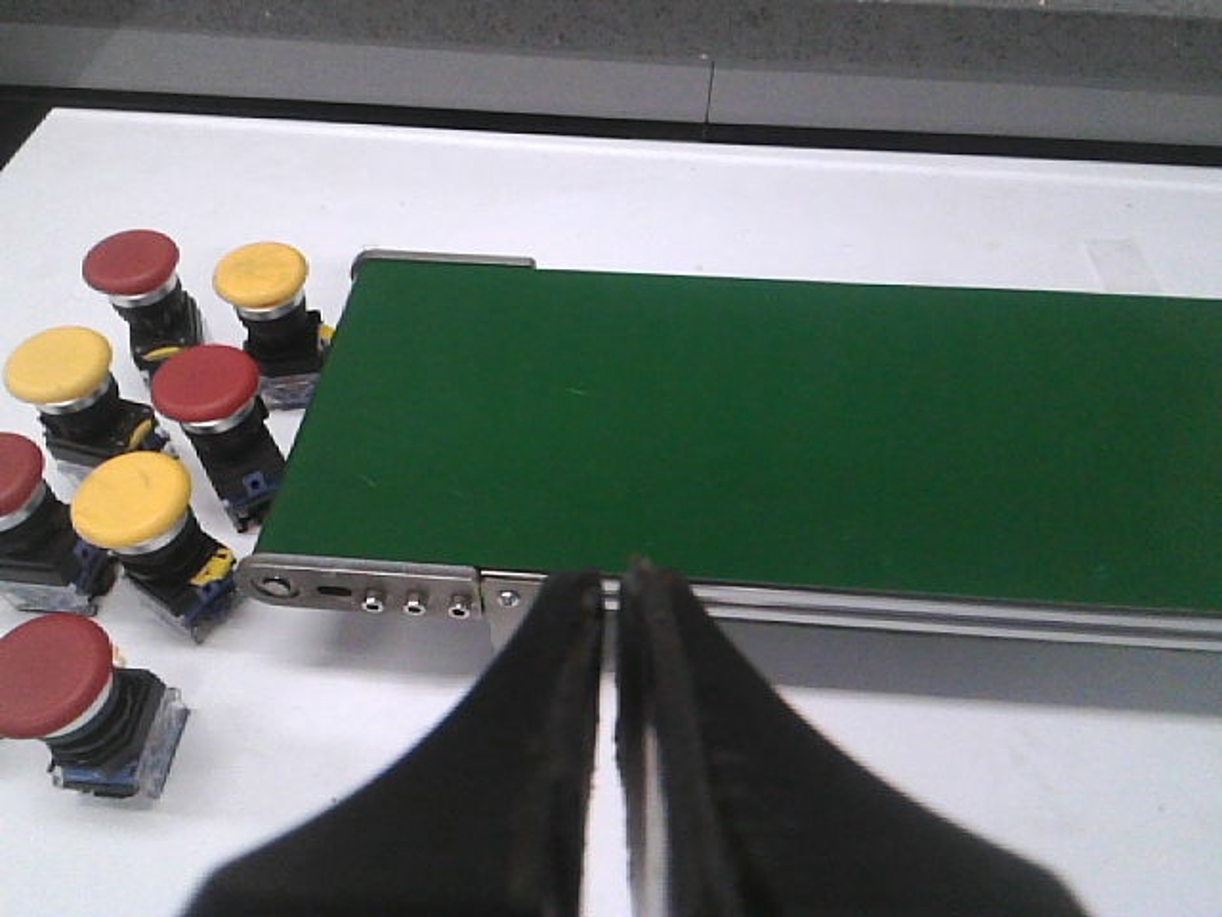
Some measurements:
After rotating the image 180 degrees, would the red button at (58, 660) be shown higher than the yellow mushroom button at (260, 276)? Answer: Yes.
Suppose the yellow mushroom button at (260, 276) was accidentally set down in the red button at (58, 660)'s spot. To return it, should it go left or right in this view? Answer: Right.
Viewing this photo on a small screen that starts at the top and scrolls down, which of the yellow mushroom button at (260, 276) or the red button at (58, 660) comes into view first? Answer: The yellow mushroom button.
If the red button at (58, 660) is struck on the side facing away from the yellow mushroom button at (260, 276), which way does it get knocked from the camera's view, right or left? Answer: Right.
